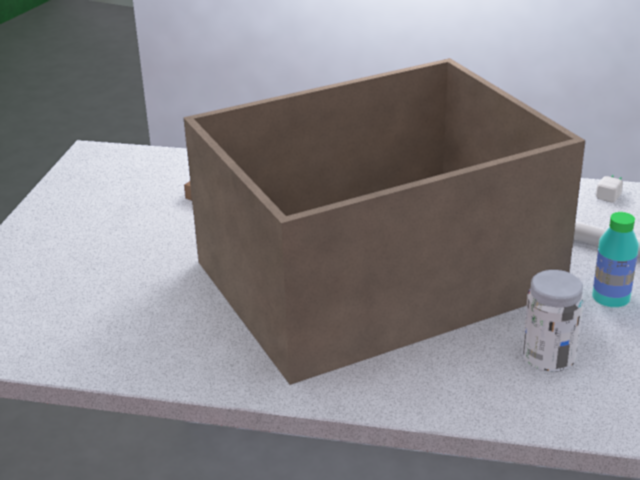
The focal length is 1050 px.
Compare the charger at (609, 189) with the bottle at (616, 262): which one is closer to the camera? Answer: The bottle sits closer.
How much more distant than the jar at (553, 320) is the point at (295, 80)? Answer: Around 0.84 m deeper.
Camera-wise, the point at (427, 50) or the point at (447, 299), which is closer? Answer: The point at (447, 299) is closer to the camera.
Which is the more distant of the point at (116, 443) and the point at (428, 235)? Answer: The point at (116, 443), it's more distant.
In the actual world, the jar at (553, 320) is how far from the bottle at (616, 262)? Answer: Close to 0.17 m.
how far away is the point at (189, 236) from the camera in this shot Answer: Looks like 1.51 m.
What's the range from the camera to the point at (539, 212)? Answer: The depth is 1.27 m.
